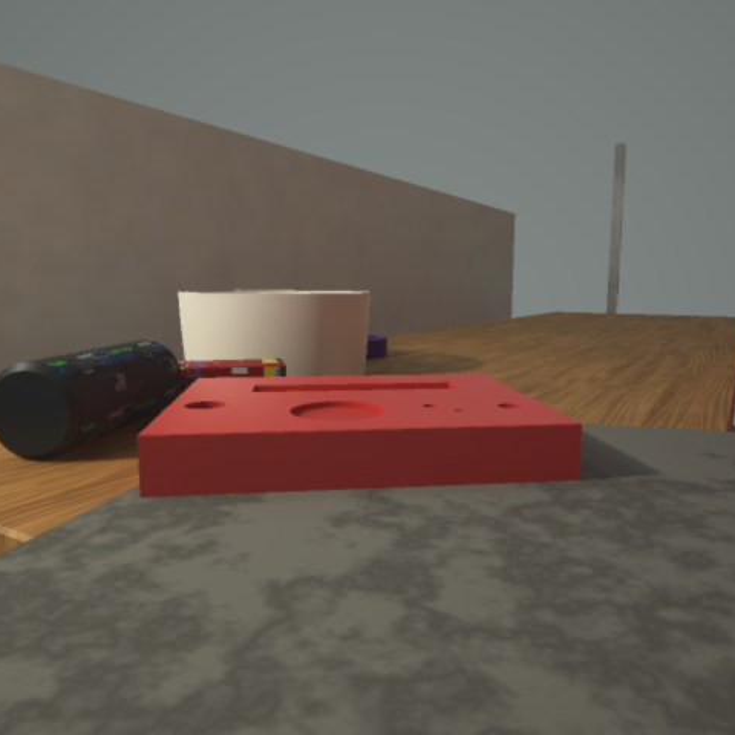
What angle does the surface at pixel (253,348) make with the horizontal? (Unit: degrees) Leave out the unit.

86

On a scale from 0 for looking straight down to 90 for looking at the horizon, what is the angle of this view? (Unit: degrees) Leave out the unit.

82

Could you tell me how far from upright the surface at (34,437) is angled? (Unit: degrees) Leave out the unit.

0

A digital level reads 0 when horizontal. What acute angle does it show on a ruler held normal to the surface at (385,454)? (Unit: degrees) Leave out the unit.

0

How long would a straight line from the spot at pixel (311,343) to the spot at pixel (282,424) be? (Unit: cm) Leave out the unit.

27.4

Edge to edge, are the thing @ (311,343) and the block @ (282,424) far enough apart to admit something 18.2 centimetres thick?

No.

